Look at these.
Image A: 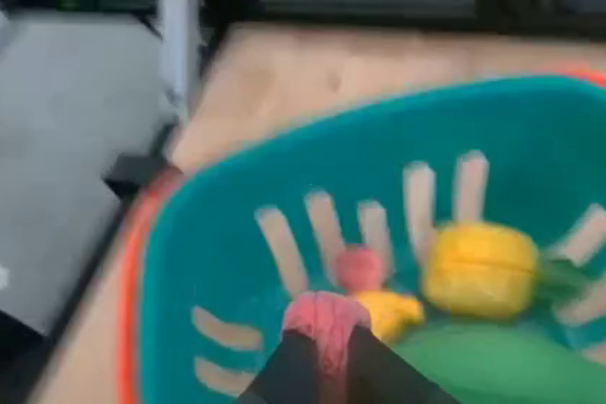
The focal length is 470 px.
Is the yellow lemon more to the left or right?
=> Right.
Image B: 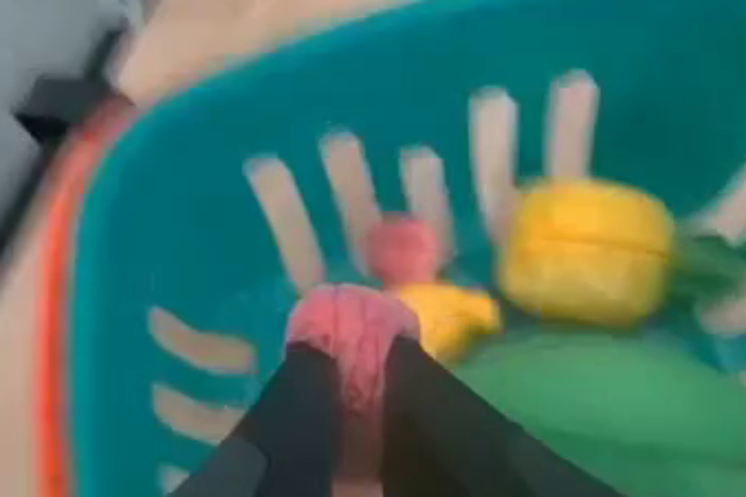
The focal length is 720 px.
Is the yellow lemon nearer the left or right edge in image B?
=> Right.
